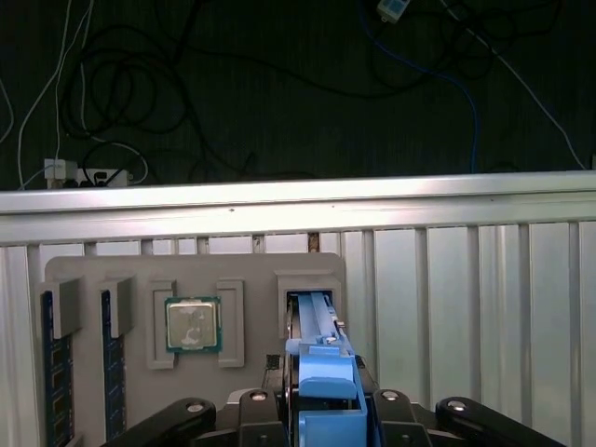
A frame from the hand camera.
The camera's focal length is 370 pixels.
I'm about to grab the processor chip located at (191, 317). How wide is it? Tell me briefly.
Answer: The real width of the processor chip located at (191, 317) is roughly 1.3 in.
